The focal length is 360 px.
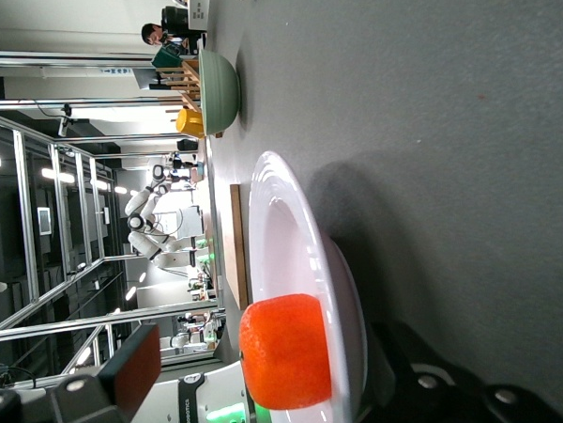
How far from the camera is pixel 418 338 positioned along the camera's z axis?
0.145 m

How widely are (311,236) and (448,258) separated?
0.051 meters

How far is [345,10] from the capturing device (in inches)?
7.20

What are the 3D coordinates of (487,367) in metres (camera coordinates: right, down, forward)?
(0.063, 0.048, 0.111)

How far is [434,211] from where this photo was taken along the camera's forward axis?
0.422ft

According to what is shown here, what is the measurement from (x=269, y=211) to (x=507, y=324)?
187 mm

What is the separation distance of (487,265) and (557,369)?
0.030m

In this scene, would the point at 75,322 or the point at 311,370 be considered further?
the point at 75,322

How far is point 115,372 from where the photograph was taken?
11.6 centimetres

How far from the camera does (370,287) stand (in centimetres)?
18.2

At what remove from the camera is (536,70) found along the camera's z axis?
0.087 metres

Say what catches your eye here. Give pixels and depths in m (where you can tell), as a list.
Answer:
- glossy plate (284, 207)
- round orange (286, 352): 0.170 m

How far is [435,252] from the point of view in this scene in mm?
130

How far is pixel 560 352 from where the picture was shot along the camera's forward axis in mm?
87

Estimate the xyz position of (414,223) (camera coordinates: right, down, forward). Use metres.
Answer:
(0.052, 0.005, 0.142)

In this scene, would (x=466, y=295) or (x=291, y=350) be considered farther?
(x=291, y=350)

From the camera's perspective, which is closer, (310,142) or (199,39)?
(310,142)
